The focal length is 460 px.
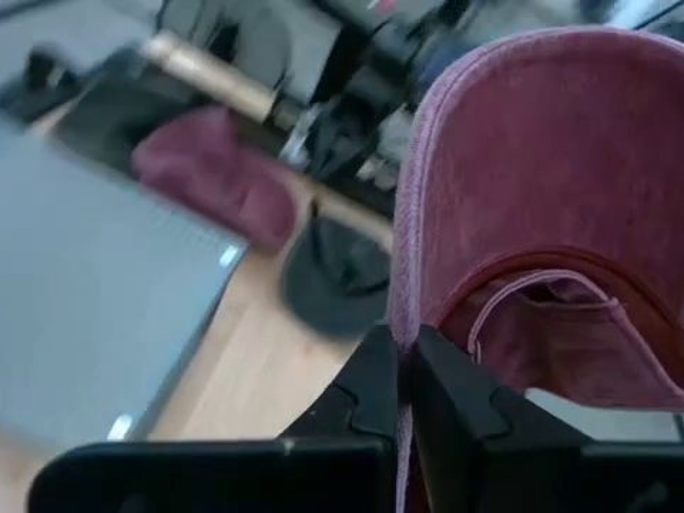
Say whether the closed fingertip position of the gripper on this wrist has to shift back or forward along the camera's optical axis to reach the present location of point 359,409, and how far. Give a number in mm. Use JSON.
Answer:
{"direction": "back", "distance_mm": 43}

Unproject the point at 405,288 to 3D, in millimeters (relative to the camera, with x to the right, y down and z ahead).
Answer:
(13, 7, 98)

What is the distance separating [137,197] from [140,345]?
147 millimetres

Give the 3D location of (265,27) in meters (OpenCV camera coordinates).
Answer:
(-0.318, -0.958, 1.943)

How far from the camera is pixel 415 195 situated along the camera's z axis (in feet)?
0.333

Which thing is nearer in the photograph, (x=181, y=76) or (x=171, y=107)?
(x=171, y=107)

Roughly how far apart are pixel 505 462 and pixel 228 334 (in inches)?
19.84

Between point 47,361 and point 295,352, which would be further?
point 295,352

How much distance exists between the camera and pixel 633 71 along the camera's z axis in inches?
5.55

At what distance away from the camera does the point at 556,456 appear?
3.9cm

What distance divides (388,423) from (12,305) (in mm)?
337

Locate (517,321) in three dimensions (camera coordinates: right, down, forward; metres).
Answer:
(0.065, 0.024, 0.169)

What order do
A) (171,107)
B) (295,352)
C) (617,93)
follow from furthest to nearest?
(171,107) → (295,352) → (617,93)

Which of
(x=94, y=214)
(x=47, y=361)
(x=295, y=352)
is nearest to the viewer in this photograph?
(x=47, y=361)

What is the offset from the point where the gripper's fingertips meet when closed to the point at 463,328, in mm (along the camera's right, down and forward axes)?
(29, 5, 51)

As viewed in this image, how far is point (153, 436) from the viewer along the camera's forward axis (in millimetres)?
426

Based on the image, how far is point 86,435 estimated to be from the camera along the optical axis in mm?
281

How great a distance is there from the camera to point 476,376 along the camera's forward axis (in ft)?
0.248

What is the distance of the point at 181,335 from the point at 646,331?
0.298 metres

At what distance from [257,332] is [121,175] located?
262 millimetres

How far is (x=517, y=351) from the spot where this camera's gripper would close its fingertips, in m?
0.080

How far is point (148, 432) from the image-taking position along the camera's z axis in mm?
426

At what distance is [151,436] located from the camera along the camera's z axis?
0.425m

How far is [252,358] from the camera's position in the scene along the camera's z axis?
1.709 feet

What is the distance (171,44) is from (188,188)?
43.7cm

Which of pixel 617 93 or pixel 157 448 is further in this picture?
pixel 617 93

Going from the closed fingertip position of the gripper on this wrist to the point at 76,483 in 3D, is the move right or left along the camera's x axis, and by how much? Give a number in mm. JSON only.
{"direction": "left", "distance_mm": 34}
